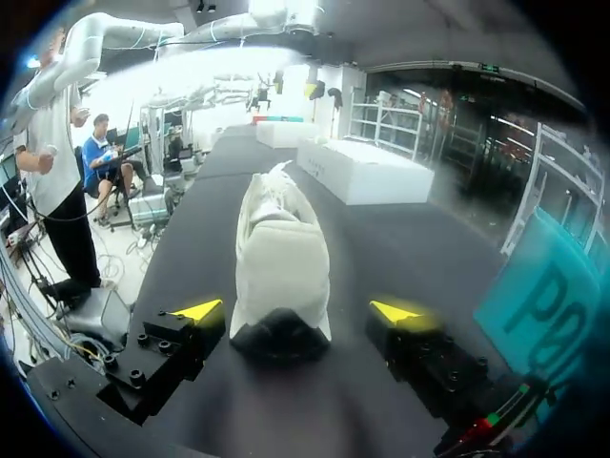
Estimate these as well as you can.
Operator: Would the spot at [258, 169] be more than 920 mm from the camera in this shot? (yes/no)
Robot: no
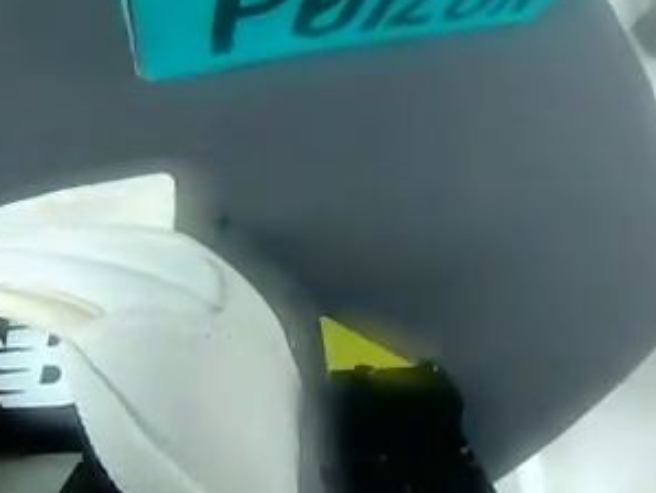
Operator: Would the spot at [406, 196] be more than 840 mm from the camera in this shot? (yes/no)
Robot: no
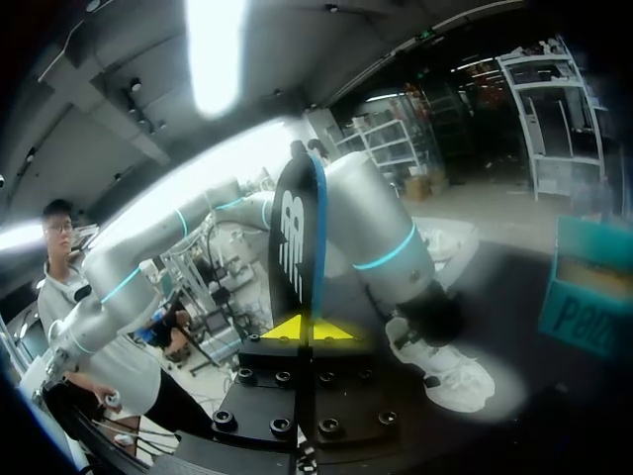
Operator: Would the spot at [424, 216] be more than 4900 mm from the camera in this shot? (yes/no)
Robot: no
